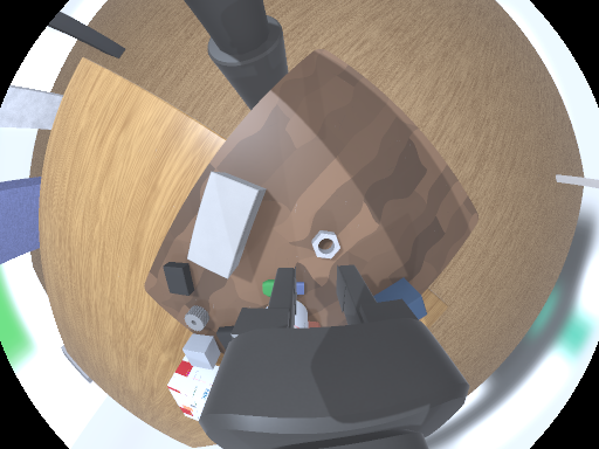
How far is the point at (211,316) from me, looking through this camera (m)?
Answer: 0.240 m.
Am I right that the gear at (197,318) is closer to the camera than the point at (335,5), or not?
Answer: Yes.
How far away from the viewer does the box at (224,222) sit (m)?
Answer: 0.172 m.
Estimate the distance from the camera to the nut at (329,250). Answer in m.
Answer: 0.210 m.
